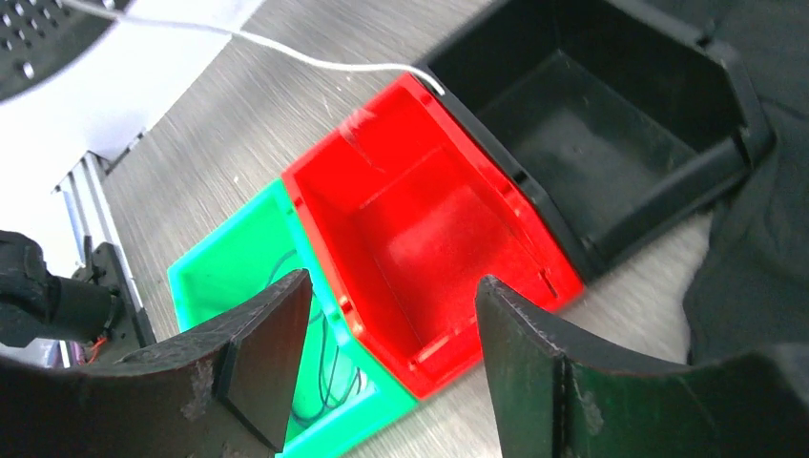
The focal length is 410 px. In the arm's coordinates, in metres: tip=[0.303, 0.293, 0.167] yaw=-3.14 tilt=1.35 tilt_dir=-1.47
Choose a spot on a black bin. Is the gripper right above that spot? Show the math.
Black bin: at (602, 99)
Going straight down, the gripper lands at: (471, 340)
Gap right in the image ≈ 0.104 m
Gap up in the image ≈ 0.169 m
Image right, in the arm's axes = (cos(yaw), sin(yaw)) = (cos(-3.14), sin(-3.14)) = (-1.000, -0.002)
Image up, in the arm's axes = (-sin(yaw), cos(yaw)) = (0.002, -1.000)
Move = gap right * image right + gap up * image up = 0.104 * (-1.000, -0.002) + 0.169 * (0.002, -1.000) = (-0.104, -0.169) m
Goal = tip + move = (0.303, 0.293) + (-0.104, -0.169) = (0.199, 0.124) m
Length of the move = sqrt((-0.104)^2 + (-0.169)^2) = 0.198 m
Lined up (within 0.02 m)? 0.198 >= 0.02, so no
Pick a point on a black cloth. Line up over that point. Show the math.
Black cloth: at (745, 302)
Going straight down, the gripper lands at: (471, 340)
Gap right in the image ≈ 0.142 m
Gap up in the image ≈ 0.011 m
Image right, in the arm's axes = (cos(yaw), sin(yaw)) = (cos(-3.14), sin(-3.14)) = (-1.000, -0.002)
Image up, in the arm's axes = (-sin(yaw), cos(yaw)) = (0.002, -1.000)
Move = gap right * image right + gap up * image up = 0.142 * (-1.000, -0.002) + 0.011 * (0.002, -1.000) = (-0.142, -0.011) m
Goal = tip + move = (0.303, 0.293) + (-0.142, -0.011) = (0.161, 0.282) m
Length of the move = sqrt((-0.142)^2 + (-0.011)^2) = 0.142 m
Lined up already (within 0.02 m)? 0.142 >= 0.02, so no
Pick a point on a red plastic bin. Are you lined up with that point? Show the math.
Red plastic bin: at (420, 219)
Going straight down, the gripper lands at: (471, 340)
Gap right in the image ≈ -0.043 m
Gap up in the image ≈ 0.105 m
Image right, in the arm's axes = (cos(yaw), sin(yaw)) = (cos(-3.14), sin(-3.14)) = (-1.000, -0.002)
Image up, in the arm's axes = (-sin(yaw), cos(yaw)) = (0.002, -1.000)
Move = gap right * image right + gap up * image up = -0.043 * (-1.000, -0.002) + 0.105 * (0.002, -1.000) = (0.043, -0.105) m
Goal = tip + move = (0.303, 0.293) + (0.043, -0.105) = (0.346, 0.188) m
Length of the move = sqrt(0.043^2 + (-0.105)^2) = 0.113 m
Lined up (within 0.02 m)? 0.113 >= 0.02, so no
